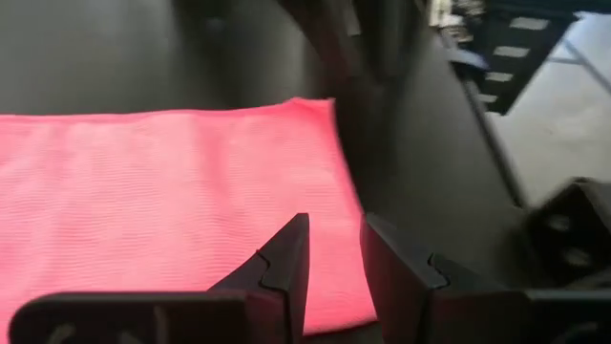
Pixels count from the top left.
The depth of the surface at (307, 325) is 13.2 centimeters.
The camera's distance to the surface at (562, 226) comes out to 14.2 centimeters.
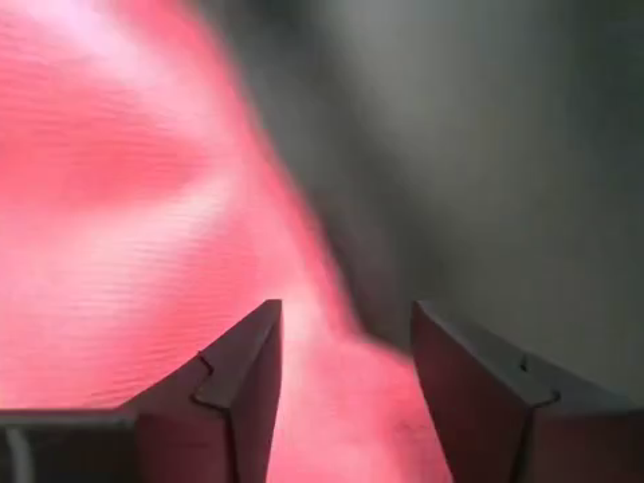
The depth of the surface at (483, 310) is 11.3 centimeters.
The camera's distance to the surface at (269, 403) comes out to 8.5 centimeters.
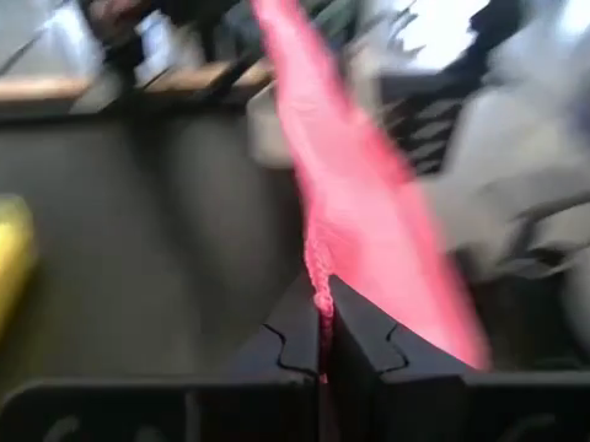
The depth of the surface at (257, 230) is 46.7 centimeters.
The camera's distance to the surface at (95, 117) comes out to 66.0 centimeters.
